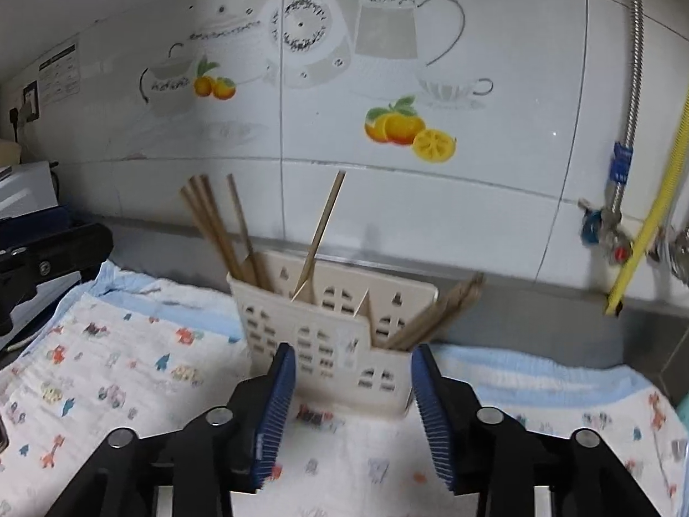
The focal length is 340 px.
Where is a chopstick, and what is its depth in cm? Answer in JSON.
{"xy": [340, 176], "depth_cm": 31.4}
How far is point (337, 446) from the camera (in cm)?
31.5
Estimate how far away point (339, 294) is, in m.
0.35
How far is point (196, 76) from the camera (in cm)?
35.5
